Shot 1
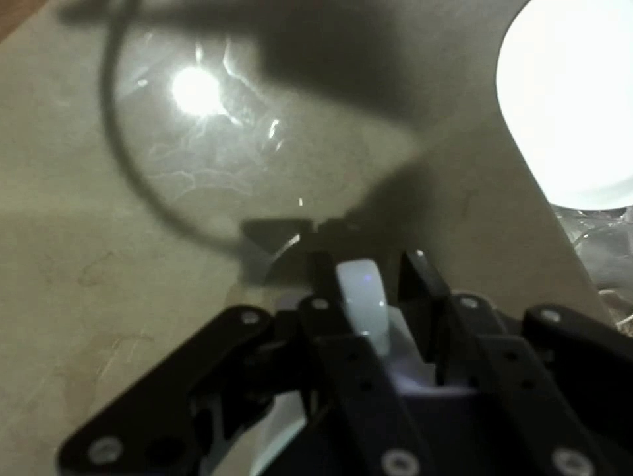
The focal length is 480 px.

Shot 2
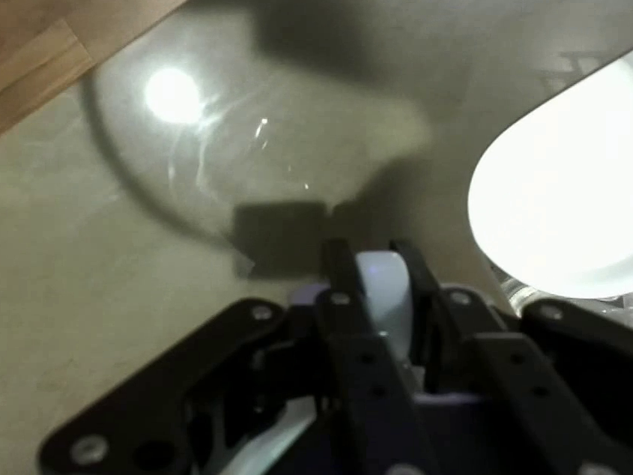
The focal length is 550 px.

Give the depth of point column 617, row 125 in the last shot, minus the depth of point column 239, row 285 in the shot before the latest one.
15.6 cm
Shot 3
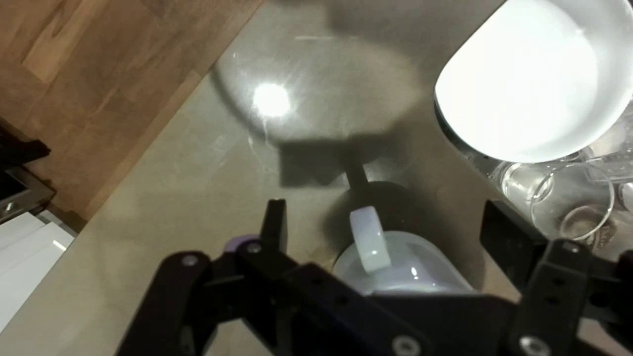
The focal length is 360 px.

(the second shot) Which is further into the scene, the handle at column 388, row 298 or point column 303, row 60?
point column 303, row 60
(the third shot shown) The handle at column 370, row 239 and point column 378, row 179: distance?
about 5.8 cm
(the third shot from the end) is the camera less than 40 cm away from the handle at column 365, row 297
yes
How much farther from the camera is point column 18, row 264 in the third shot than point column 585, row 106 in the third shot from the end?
64.3 cm
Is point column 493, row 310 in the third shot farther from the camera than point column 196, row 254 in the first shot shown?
no
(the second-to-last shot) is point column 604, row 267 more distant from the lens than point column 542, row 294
no
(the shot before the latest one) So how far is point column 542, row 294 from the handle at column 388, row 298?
about 30.0 cm
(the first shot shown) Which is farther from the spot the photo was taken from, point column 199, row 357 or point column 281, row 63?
point column 281, row 63
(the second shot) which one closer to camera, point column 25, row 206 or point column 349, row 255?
point column 349, row 255
